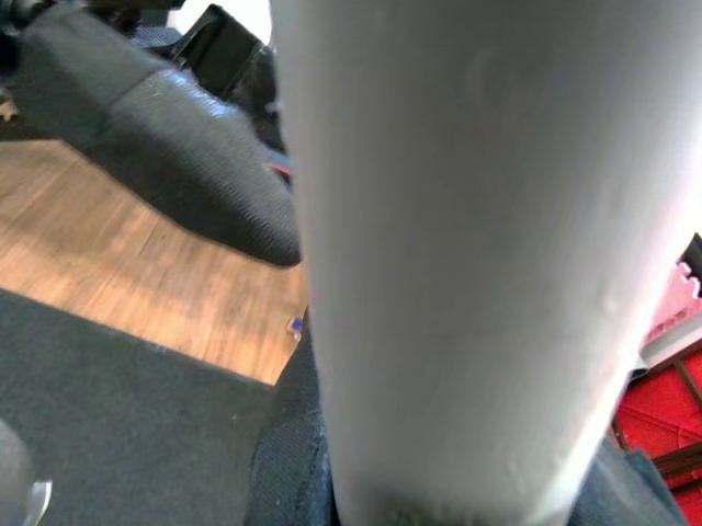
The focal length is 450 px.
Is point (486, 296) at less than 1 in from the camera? No
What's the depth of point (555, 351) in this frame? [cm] That's 6.6 cm.
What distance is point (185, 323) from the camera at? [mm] It's 938 mm away.
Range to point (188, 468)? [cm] I'd estimate 74.3 cm.
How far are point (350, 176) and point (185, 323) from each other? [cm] approx 95.4 cm
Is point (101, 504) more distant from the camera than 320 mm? Yes
